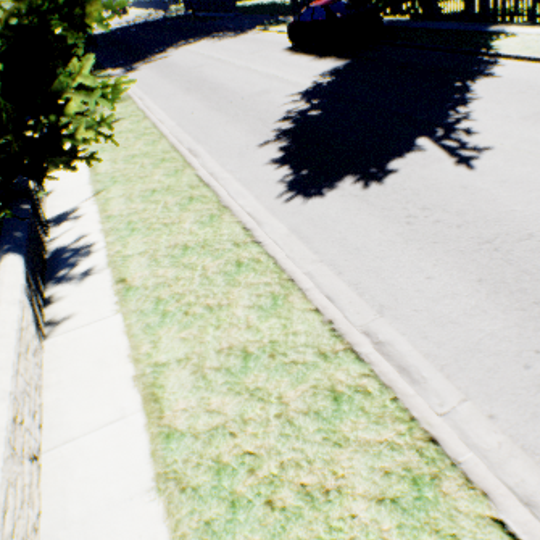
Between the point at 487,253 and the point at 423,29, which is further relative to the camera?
the point at 423,29

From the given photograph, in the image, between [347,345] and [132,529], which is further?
[347,345]

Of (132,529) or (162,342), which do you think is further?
(162,342)

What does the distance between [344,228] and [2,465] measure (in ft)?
15.9

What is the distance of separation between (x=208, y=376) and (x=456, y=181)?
4867mm

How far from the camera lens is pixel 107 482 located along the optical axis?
13.5 feet

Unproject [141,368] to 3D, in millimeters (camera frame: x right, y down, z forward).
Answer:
(-1264, 957, 5207)

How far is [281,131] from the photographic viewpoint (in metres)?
11.5

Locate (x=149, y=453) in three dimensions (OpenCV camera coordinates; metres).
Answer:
(-0.97, 1.47, 4.27)

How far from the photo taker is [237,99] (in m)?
15.1

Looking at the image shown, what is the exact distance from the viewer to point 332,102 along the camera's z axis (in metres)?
12.7

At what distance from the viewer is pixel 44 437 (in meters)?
4.68

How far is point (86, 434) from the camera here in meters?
4.61

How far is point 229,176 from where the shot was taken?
9703 mm

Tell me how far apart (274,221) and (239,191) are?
1.59m

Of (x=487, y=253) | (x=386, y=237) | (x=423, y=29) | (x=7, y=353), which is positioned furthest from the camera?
(x=423, y=29)

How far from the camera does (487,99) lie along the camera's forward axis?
10.5m

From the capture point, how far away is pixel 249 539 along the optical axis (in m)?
3.46

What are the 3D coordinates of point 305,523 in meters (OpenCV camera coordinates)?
(0.24, 1.66, 3.46)

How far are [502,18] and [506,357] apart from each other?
669 inches

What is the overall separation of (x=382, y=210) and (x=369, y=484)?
4.43 meters

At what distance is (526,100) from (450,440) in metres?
8.67

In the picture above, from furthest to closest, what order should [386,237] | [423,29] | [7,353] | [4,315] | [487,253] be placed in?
[423,29]
[386,237]
[487,253]
[4,315]
[7,353]
